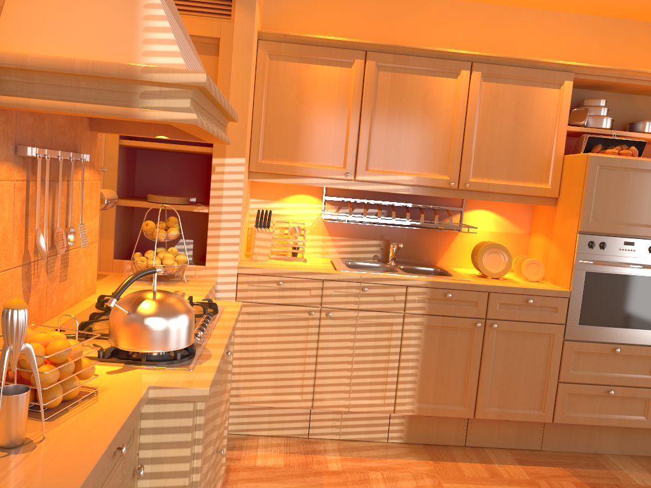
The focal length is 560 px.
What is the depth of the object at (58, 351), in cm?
124.7
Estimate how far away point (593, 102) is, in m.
3.404
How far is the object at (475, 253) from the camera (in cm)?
337.6
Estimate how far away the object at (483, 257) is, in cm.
332.1
